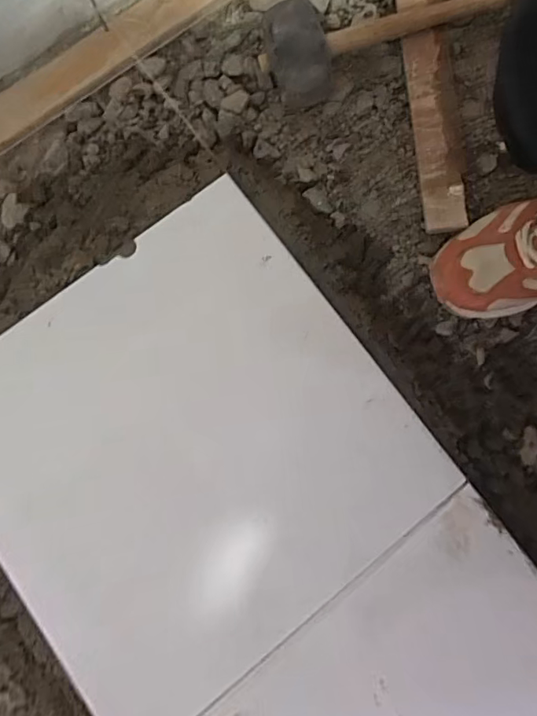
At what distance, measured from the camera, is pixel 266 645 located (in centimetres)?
55.8

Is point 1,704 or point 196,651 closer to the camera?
point 196,651

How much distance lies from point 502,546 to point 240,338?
0.325 m

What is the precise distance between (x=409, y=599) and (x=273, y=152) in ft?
1.612

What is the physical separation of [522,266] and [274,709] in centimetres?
47.9

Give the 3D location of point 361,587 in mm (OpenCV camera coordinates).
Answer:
(93, 206, 557)

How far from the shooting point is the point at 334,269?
552mm

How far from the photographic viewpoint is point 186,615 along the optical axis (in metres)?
0.560

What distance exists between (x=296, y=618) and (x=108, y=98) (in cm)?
60.7

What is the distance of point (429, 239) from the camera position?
0.585m

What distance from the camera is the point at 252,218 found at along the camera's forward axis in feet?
1.759

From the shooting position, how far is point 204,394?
0.561 metres

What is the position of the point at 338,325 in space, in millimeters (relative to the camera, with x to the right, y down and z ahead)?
(75, -44, 539)

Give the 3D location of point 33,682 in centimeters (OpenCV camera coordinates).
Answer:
(-23.0, 30.2, 61.3)

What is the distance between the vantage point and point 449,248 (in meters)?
0.540

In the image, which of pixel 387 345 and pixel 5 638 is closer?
pixel 387 345

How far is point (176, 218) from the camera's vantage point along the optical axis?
537 millimetres

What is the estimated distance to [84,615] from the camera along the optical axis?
562mm

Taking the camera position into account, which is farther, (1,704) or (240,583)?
(1,704)

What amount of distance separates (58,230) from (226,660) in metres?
0.460

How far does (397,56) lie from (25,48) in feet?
1.529
